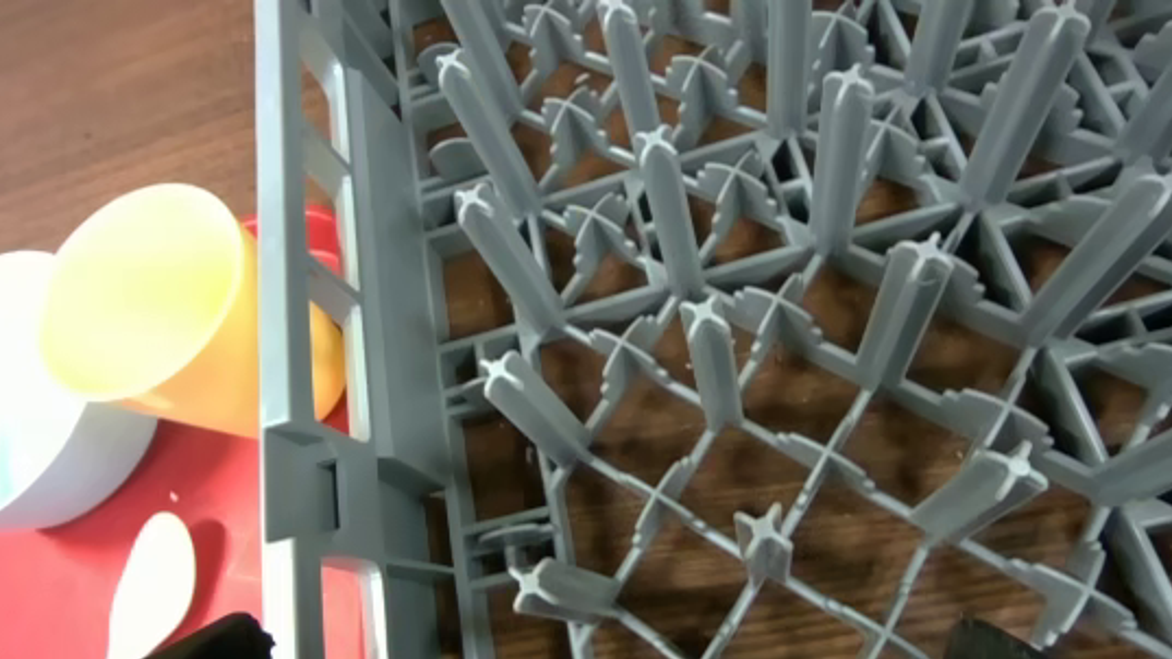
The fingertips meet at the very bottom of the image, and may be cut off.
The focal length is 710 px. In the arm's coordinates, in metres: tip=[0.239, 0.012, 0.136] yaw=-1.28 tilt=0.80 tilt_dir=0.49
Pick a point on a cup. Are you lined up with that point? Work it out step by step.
Cup: pixel (142, 295)
Spot straight below the gripper: (695, 649)
Offset right in the picture ≈ -0.190 m
Offset up in the picture ≈ 0.118 m
Picture right, in the arm's axes = (cos(yaw), sin(yaw)) = (cos(-1.28), sin(-1.28)) = (0.287, -0.958)
Picture up, in the arm's axes = (-sin(yaw), cos(yaw)) = (0.958, 0.287)
Move = offset right × picture right + offset up × picture up = -0.190 × (0.287, -0.958) + 0.118 × (0.958, 0.287) = (0.059, 0.216) m
Goal = tip + move = (0.239, 0.012) + (0.059, 0.216) = (0.298, 0.228) m
Distance to move = √(0.059² + 0.216²) = 0.224 m
Lined up (within 0.02 m)? 0.224 ≥ 0.02, so no
